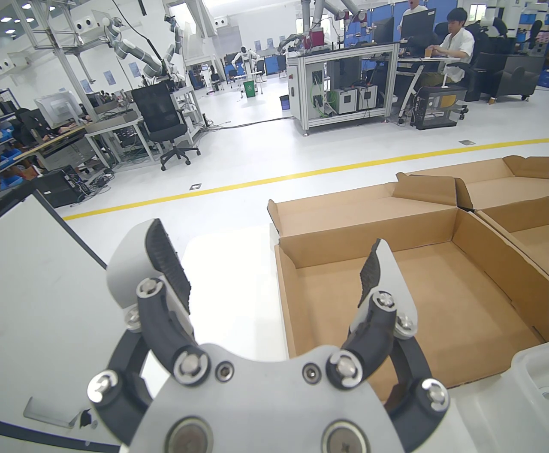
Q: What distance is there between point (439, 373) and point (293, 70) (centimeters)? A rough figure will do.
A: 335 centimeters
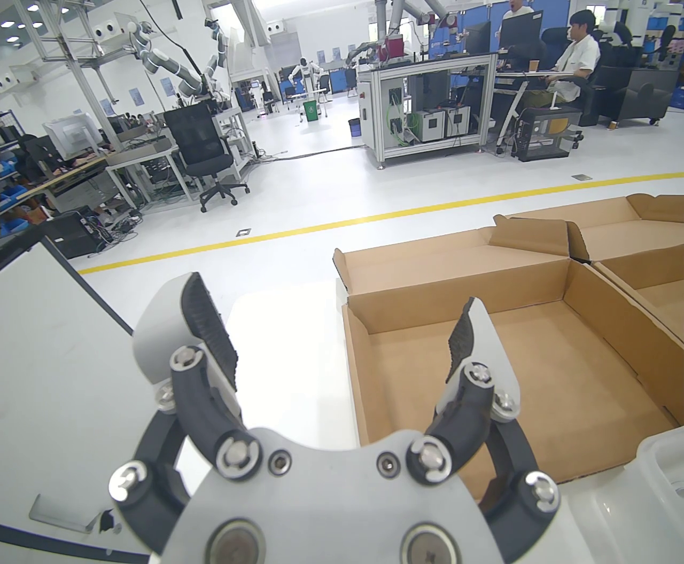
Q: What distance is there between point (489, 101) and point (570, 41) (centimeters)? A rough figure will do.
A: 122 centimeters
